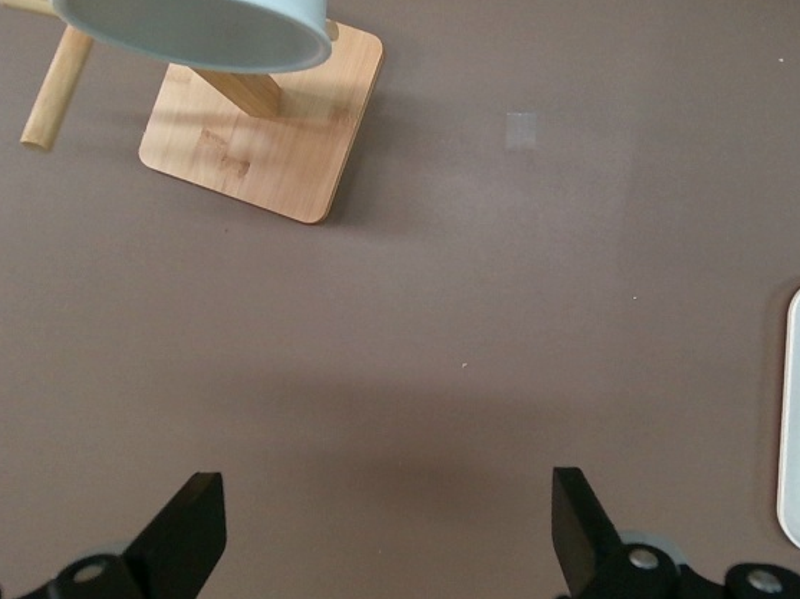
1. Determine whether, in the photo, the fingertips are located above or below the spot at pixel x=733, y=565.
Above
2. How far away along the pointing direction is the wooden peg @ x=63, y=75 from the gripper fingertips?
Approximately 64 mm
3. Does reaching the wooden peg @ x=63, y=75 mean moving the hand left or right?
Left
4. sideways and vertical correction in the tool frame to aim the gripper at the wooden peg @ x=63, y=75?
Left by 133 mm / up by 134 mm
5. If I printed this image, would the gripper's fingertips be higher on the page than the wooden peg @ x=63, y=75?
No
